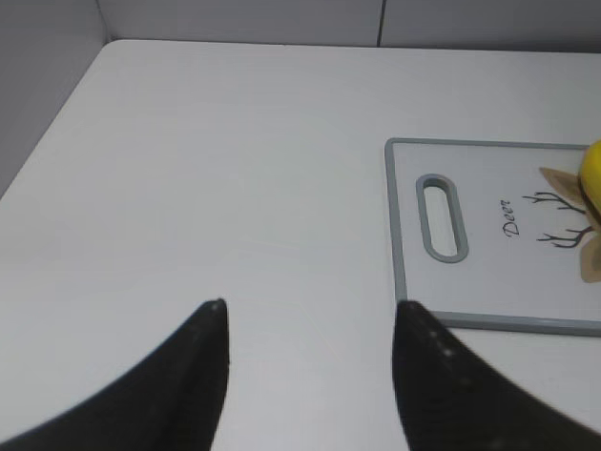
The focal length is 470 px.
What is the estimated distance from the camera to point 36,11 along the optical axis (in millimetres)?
512

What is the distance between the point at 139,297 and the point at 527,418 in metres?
0.376

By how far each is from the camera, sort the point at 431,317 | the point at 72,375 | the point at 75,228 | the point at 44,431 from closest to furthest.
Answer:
the point at 44,431 < the point at 431,317 < the point at 72,375 < the point at 75,228

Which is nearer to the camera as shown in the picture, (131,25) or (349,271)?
(349,271)

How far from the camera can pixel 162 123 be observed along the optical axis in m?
0.556

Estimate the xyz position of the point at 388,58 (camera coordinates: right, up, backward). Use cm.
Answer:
(12.2, 23.2, -64.4)

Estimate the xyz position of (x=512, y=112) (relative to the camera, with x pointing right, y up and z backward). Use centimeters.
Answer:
(25.6, 13.7, -56.3)

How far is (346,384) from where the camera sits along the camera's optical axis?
0.355m

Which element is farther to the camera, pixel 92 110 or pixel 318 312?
pixel 92 110

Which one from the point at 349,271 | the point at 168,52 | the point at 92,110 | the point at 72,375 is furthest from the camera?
the point at 168,52

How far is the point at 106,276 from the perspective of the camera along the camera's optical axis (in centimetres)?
41.9

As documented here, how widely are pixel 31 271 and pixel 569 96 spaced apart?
2.065ft

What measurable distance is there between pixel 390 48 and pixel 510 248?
36.8cm

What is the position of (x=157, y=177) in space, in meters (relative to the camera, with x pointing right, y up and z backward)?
(-0.151, 0.051, -0.496)

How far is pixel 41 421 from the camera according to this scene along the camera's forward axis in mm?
340

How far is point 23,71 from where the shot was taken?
1.636ft

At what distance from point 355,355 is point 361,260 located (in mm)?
90

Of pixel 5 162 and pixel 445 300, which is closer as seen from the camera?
pixel 445 300

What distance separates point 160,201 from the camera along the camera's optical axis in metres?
0.474

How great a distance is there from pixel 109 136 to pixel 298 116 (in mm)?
221

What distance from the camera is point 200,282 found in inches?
16.25

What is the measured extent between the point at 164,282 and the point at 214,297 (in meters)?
0.048

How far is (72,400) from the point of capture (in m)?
0.349
